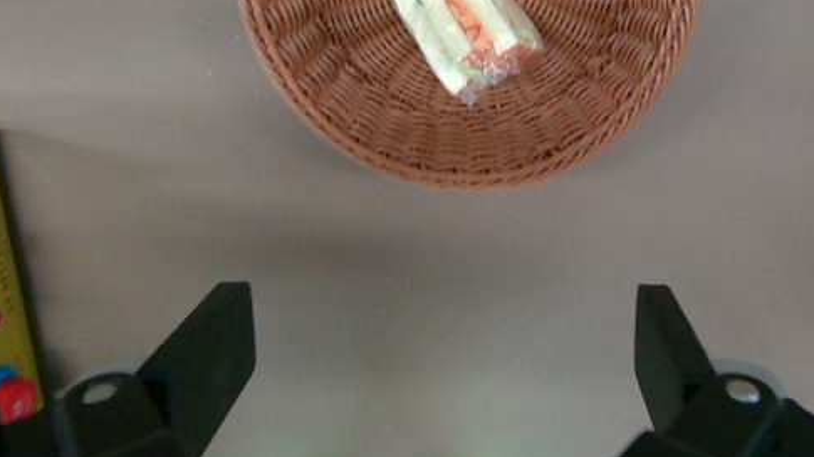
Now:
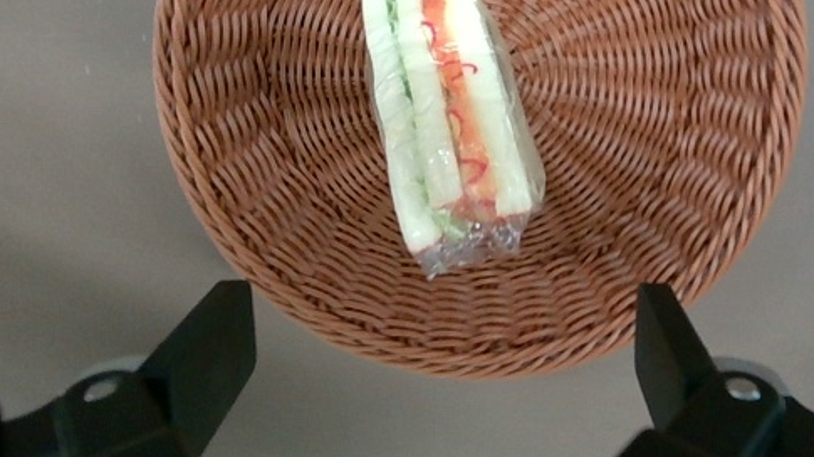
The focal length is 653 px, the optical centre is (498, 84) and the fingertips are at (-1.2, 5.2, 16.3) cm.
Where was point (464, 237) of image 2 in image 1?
[483, 75]
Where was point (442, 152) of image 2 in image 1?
[448, 26]
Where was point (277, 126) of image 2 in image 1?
[349, 62]
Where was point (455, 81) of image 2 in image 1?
out of view
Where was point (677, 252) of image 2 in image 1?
[649, 46]
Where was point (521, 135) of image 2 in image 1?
[498, 1]
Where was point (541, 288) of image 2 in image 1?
[569, 106]
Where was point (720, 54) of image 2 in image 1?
out of view
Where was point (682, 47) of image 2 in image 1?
out of view
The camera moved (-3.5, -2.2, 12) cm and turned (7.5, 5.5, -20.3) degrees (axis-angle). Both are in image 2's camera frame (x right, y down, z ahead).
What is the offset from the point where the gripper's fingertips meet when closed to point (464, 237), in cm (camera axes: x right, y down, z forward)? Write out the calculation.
Match in image 1: (483, 75)
Lens distortion: small
Without the rotation = (483, 75) rotated by (-7.5, -5.5, 20.3) degrees = (410, 143)
Shift in y = 143 - 237 = -94 px
Pixels from centre = 143 - 84 = 59 px
Depth = (focal length * move down - pixels from centre * move ahead) / shift = (653 * (-2.2) - 59 * 12) / (-94) = (-1436.6 - 708) / (-94) = -2144.6 / (-94) = 22.8 cm
Right of the camera = (x - centre x) * depth / focal length = (464 - 498) * 22.8 / 653 = -1.2 cm
Down from the camera = (y - centre y) * depth / focal length = (237 - 84) * 22.8 / 653 = 5.3 cm
Offset = (right, down, depth) - fingertips = (-1.2, 5.3, 22.8) - (-1.2, 5.2, 16.3) = (0.0, 0.1, 6.5) cm
Between the fingers? no
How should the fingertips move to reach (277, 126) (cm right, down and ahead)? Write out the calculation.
Match in image 1: (349, 62)
Lens distortion: small
Without the rotation = (349, 62) rotated by (-7.5, -5.5, 20.3) degrees = (285, 84)
Shift in y = 84 - 126 = -42 px
Pixels from centre = 84 - 84 = 0 px
Depth = (focal length * move down - pixels from centre * move ahead) / shift = (653 * (-2.2) - 0 * 12) / (-42) = (-1436.6 - 0) / (-42) = -1436.6 / (-42) = 34.2 cm
Right of the camera = (x - centre x) * depth / focal length = (277 - 498) * 34.2 / 653 = -11.6 cm
Down from the camera = (y - centre y) * depth / focal length = (126 - 84) * 34.2 / 653 = 2.2 cm
Offset = (right, down, depth) - fingertips = (-11.6, 2.2, 34.2) - (-1.2, 5.2, 16.3) = (-10.4, -3.0, 17.9) cm
Between the fingers? no
